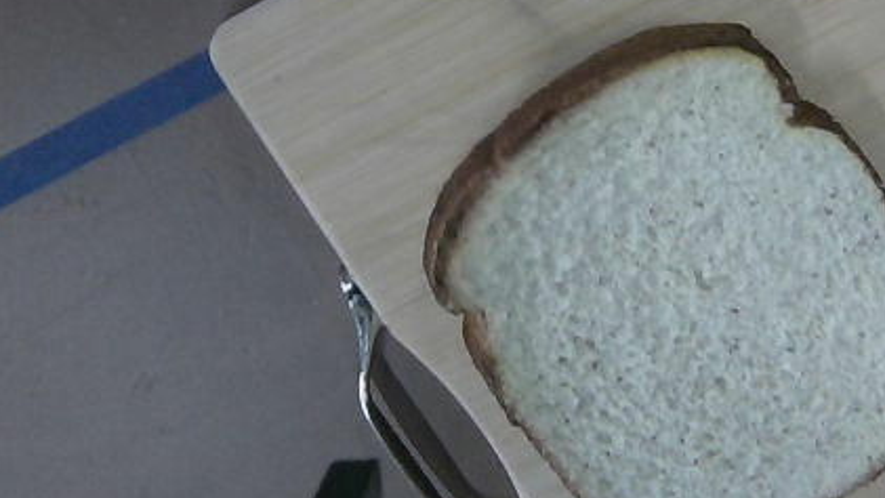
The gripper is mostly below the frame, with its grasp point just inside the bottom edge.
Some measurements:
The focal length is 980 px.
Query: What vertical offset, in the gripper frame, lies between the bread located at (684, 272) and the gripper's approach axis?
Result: up by 0.020 meters
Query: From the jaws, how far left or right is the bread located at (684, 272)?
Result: right by 0.016 meters
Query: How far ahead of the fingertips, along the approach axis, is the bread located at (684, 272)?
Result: 0.066 meters
